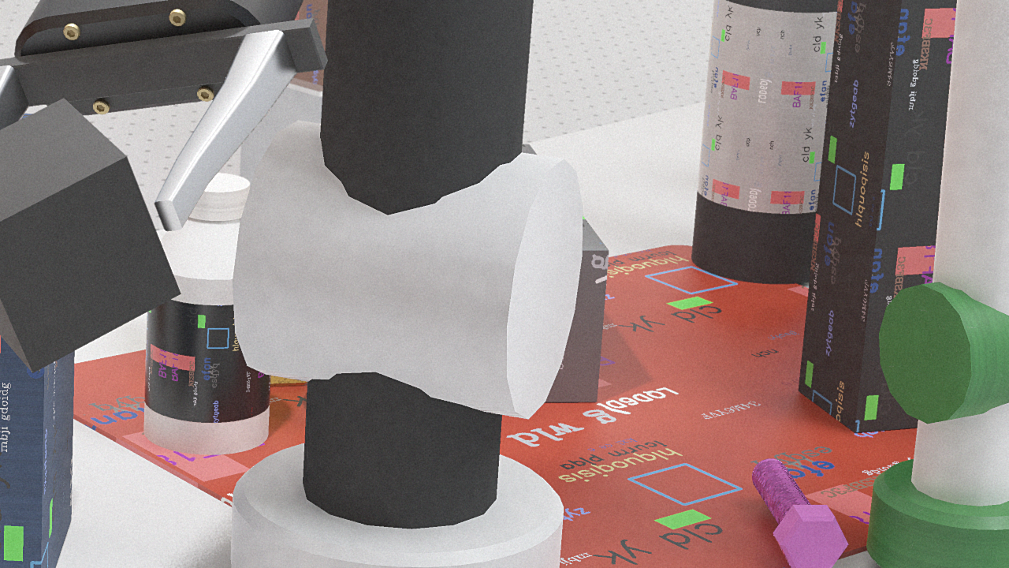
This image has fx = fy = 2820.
measured distance the bolt near 798,519 to pixel 9,54	11.5 feet
the bolt near 798,519 observed depth	3.7 feet
closest to lens, the bottle near 202,339 or pixel 9,54	The bottle near 202,339
viewer distance to pixel 902,111	4.2 feet
